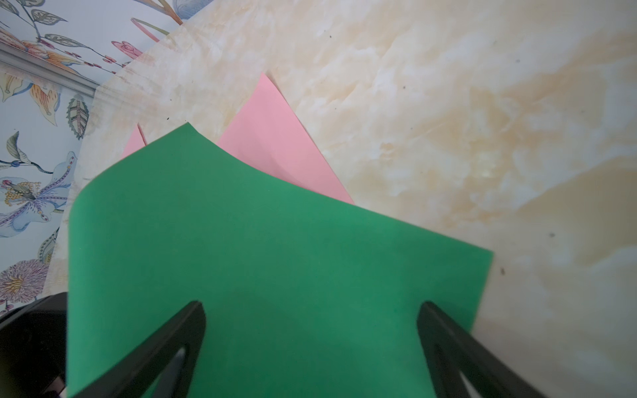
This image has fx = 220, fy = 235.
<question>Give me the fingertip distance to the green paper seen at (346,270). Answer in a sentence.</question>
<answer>The green paper seen at (346,270) sits 2.8 cm from the gripper's fingertips.</answer>
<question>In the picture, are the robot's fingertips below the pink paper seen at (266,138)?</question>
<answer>Yes.</answer>
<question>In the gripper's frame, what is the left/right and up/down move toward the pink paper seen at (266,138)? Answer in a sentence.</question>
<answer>The alignment correction needed for the pink paper seen at (266,138) in the end effector's frame is 3.6 cm left and 4.5 cm up.</answer>
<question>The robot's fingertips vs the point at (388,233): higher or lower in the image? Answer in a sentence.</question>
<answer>The robot's fingertips are lower in the image.</answer>
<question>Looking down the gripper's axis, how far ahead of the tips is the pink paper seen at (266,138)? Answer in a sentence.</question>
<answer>The approach depth from the fingertips to the pink paper seen at (266,138) is about 10.9 cm.</answer>
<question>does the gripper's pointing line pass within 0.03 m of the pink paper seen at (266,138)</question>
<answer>No.</answer>
